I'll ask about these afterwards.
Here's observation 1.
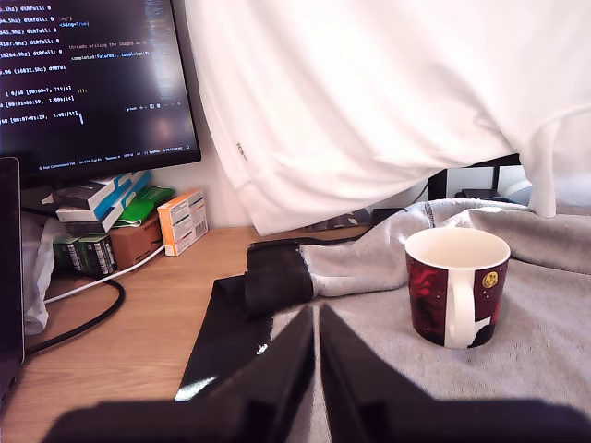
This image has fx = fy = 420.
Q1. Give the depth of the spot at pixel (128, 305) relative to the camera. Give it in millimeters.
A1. 513

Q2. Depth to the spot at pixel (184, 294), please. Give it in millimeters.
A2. 520

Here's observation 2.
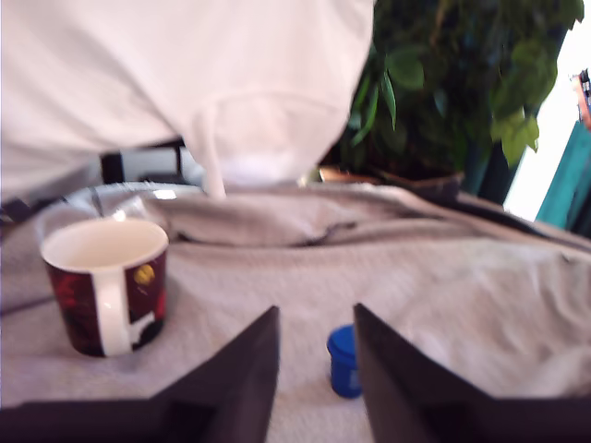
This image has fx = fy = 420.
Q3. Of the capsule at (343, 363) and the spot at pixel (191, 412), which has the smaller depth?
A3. spot at pixel (191, 412)

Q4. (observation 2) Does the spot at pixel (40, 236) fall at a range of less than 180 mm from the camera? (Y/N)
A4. N

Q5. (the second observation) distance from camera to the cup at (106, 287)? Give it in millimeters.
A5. 282

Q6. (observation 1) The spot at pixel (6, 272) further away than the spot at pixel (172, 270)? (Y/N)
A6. N

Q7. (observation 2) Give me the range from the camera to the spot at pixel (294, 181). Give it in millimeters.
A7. 538

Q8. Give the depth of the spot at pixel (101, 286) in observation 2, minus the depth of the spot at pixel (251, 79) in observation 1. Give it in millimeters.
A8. -269

